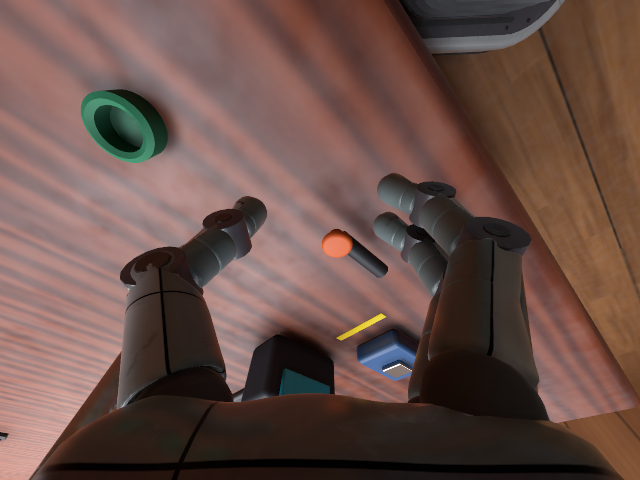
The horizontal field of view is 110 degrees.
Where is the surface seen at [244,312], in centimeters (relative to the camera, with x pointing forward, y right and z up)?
(32.6, -10.9, -10.4)

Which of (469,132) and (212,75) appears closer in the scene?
(212,75)

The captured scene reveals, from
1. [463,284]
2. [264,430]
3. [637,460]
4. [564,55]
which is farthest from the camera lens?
[637,460]

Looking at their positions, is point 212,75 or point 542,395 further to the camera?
point 542,395

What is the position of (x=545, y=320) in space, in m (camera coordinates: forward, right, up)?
(0.328, 0.327, -0.117)

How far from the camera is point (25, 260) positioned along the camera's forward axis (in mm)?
270

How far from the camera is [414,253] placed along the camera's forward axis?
0.106m

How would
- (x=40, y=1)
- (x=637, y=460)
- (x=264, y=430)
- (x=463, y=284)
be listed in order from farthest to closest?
(x=637, y=460) → (x=40, y=1) → (x=463, y=284) → (x=264, y=430)

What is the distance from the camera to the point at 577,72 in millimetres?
776

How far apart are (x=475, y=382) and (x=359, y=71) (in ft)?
0.609

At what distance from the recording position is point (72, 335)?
36.8 cm

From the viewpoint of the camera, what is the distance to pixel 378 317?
1.064 ft

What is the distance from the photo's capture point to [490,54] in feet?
2.464

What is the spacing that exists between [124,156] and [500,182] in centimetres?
32.1

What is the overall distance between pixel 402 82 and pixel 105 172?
0.261m

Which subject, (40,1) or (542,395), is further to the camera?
(542,395)

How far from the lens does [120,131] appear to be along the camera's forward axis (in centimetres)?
18.0

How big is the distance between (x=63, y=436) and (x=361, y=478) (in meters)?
0.213

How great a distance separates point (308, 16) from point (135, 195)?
8.25 inches

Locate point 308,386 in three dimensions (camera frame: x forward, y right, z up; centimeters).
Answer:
(32.4, -1.6, -21.0)

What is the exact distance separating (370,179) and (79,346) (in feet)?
1.802

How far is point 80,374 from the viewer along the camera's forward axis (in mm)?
456

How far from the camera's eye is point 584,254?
1.256 m
